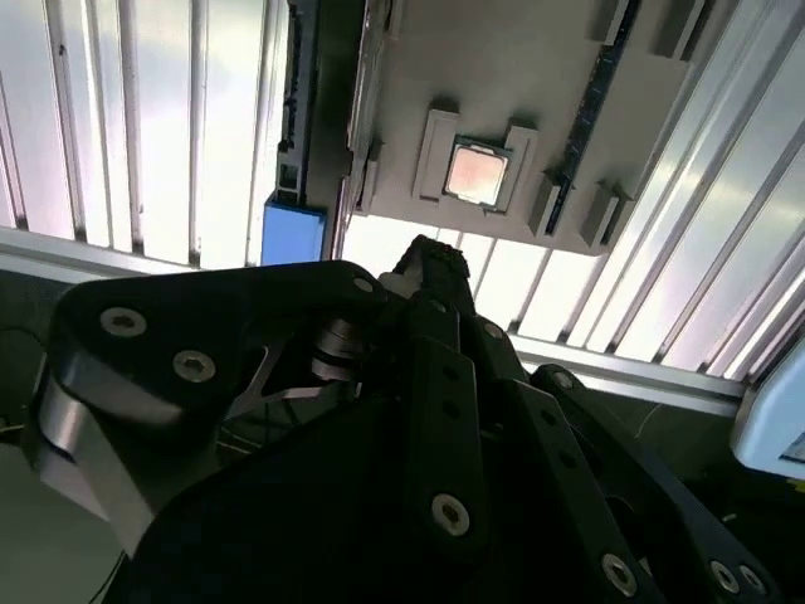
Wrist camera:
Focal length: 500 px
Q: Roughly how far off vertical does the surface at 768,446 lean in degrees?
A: 88
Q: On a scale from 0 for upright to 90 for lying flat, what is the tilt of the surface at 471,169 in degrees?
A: 80
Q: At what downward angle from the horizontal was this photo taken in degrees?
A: 58
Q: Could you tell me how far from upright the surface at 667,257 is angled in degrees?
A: 90
